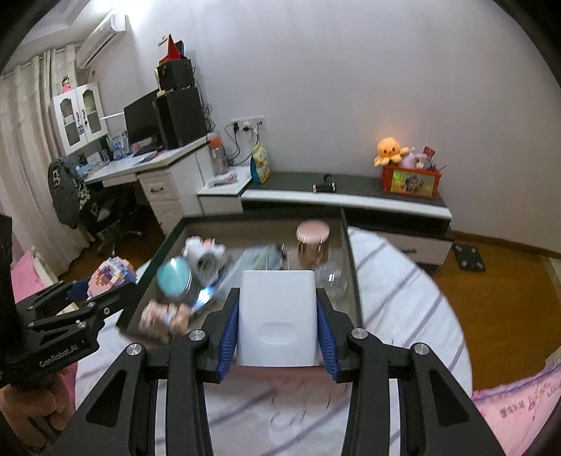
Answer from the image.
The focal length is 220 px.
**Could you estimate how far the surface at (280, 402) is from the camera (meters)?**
0.174 m.

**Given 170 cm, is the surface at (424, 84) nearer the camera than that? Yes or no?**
Yes.

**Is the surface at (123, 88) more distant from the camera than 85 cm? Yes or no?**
Yes.

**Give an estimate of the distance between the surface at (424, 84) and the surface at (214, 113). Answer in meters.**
1.357 m.

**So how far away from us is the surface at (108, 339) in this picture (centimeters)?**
23.3 cm.

